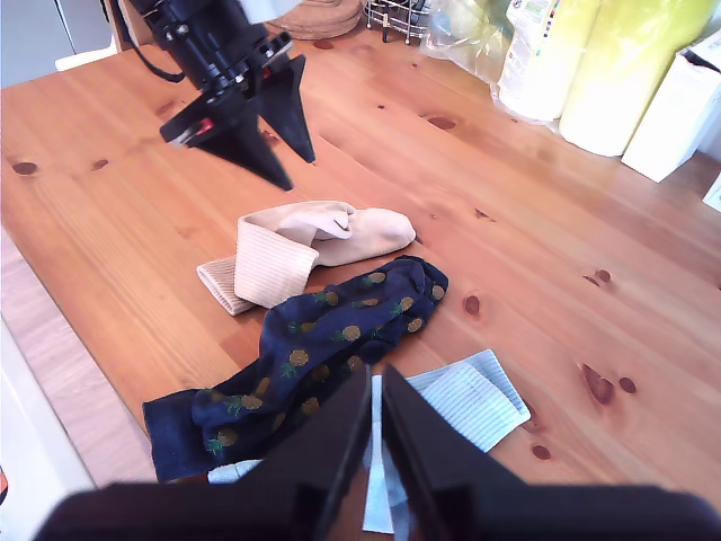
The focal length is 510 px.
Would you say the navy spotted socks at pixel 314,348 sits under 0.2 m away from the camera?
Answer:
nope
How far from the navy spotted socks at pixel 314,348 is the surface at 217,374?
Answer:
approx. 0.093 m
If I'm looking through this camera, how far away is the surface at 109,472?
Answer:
approx. 0.379 m
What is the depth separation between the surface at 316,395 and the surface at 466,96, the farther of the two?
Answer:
approx. 0.359 m
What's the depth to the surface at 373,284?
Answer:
approx. 0.469 m
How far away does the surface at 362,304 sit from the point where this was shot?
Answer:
approx. 0.444 m
